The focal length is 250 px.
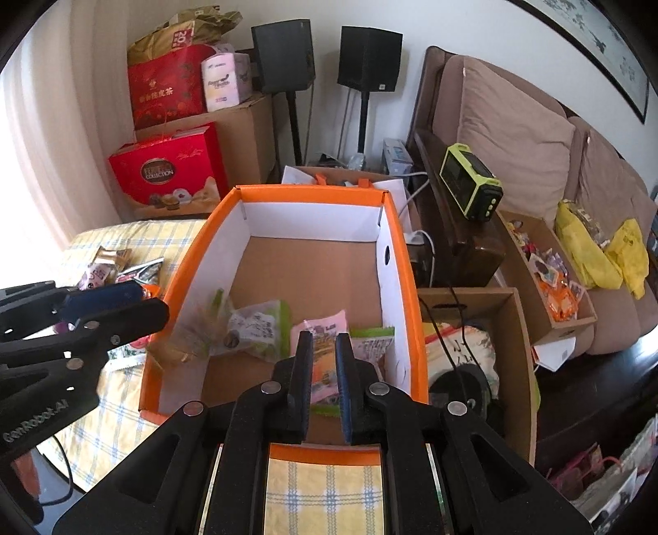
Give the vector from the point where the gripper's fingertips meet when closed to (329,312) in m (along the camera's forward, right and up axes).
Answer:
(0.116, 0.005, -0.001)

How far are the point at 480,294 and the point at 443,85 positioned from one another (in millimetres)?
734

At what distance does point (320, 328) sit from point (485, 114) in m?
0.74

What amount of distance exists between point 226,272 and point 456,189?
410 mm

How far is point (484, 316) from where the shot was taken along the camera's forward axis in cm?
39.1

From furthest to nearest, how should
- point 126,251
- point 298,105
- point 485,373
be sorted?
point 298,105
point 485,373
point 126,251

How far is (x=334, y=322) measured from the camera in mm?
217

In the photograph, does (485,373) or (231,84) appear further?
(231,84)

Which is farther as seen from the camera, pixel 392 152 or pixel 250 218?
pixel 392 152

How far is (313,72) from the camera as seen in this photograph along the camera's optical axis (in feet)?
1.86

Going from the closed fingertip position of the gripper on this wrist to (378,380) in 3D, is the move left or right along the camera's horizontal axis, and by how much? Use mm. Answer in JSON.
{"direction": "right", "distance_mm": 19}

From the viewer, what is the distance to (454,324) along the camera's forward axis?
0.40m

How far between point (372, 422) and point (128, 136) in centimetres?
83.3

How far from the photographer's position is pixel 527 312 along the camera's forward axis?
40.0cm

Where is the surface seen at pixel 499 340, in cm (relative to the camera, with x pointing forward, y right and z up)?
(35.1, 30.8, -11.6)

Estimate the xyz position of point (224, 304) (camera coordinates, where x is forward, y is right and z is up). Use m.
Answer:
(0.222, -0.091, -0.029)

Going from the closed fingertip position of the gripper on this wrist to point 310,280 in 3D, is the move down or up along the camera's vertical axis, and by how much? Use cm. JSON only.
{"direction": "up", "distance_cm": 2.9}

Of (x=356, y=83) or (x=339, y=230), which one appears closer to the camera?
(x=339, y=230)

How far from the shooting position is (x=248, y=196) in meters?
0.27

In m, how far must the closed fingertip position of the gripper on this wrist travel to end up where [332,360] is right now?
0.07

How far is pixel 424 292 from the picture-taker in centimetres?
37.1

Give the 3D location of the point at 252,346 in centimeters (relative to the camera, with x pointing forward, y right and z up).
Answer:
(20.6, -6.0, -6.2)

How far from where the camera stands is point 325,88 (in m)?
0.74

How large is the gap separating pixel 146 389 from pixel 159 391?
0.042 feet

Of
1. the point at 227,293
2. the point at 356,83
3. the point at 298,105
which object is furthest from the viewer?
the point at 298,105

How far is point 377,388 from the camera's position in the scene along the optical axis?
78 mm

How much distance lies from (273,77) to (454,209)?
568 millimetres
